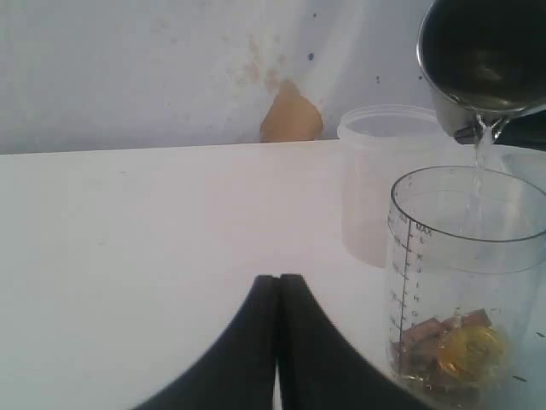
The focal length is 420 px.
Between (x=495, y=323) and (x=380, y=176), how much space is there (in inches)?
5.72

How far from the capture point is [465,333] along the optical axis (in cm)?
22.5

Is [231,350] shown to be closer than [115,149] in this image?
Yes

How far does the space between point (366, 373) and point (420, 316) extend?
0.602 ft

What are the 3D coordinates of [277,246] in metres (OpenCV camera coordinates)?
(0.006, 0.059, 0.412)

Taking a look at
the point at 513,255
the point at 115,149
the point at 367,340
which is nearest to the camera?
the point at 513,255

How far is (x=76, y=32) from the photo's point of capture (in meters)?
0.600

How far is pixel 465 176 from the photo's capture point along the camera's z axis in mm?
265

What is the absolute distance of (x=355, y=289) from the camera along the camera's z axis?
1.169 ft

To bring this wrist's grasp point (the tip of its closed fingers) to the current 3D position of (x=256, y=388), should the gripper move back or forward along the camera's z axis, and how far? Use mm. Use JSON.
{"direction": "back", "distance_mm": 55}

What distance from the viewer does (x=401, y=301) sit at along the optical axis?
9.44 inches

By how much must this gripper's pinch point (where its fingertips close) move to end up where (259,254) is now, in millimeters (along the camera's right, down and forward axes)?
(-13, 33, 282)

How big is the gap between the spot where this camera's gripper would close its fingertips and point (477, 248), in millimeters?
126

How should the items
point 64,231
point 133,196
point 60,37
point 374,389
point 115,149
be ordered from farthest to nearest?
point 115,149 > point 60,37 > point 133,196 > point 64,231 > point 374,389

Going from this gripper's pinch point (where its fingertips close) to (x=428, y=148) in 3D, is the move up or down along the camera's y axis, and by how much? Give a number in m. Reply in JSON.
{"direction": "up", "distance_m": 0.061}

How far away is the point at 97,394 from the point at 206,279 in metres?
0.122

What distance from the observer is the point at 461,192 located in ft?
0.876

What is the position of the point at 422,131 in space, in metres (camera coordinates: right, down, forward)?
(0.130, -0.047, 0.363)

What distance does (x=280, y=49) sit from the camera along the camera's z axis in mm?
629

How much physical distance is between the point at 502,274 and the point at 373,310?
0.474ft

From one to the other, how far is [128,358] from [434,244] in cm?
22.5

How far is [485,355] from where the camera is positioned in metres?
0.228

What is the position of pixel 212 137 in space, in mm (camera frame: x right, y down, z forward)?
(-97, -80, 682)

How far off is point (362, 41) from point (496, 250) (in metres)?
0.493

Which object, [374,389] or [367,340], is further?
[367,340]

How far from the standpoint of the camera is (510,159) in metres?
0.567
